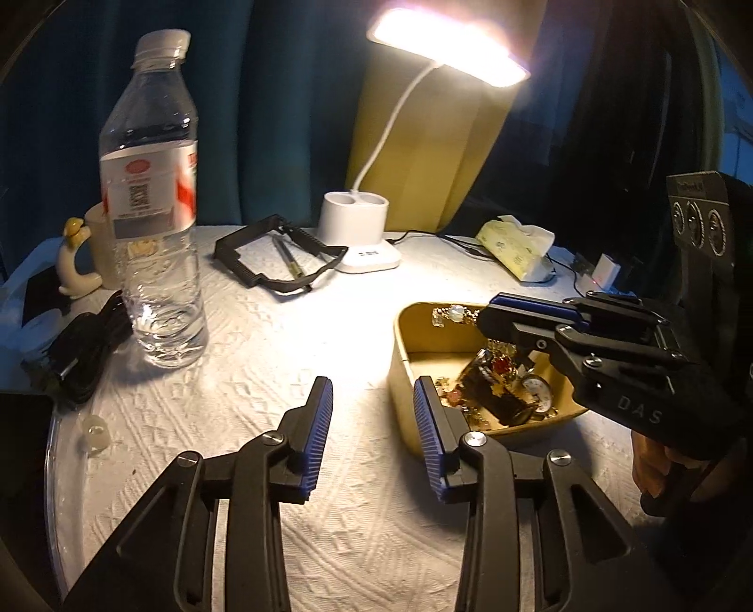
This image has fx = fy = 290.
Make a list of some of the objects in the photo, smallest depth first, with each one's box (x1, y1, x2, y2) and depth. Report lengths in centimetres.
yellow storage box: [388, 303, 587, 457]; 24.1 cm
black plastic frame: [213, 215, 347, 294]; 28.6 cm
pen: [272, 236, 312, 293]; 31.3 cm
yellow tissue pack: [476, 215, 555, 282]; 39.9 cm

